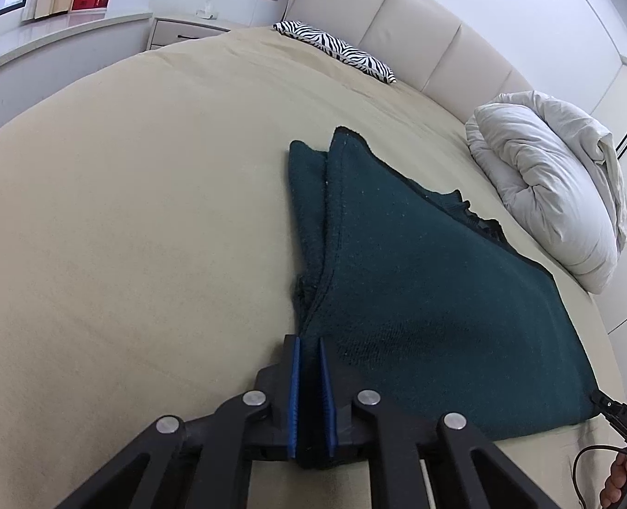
- point x=315, y=305 depth estimate: 140 millimetres.
- point x=244, y=99 to point x=315, y=305 straight line: 261 millimetres.
- point x=223, y=112 depth value: 245 millimetres.
- point x=244, y=99 z-depth: 284 millimetres.
- dist point x=512, y=95 to point x=223, y=112: 1043 millimetres.
- point x=191, y=383 or point x=512, y=95 farther away: Point x=512, y=95.
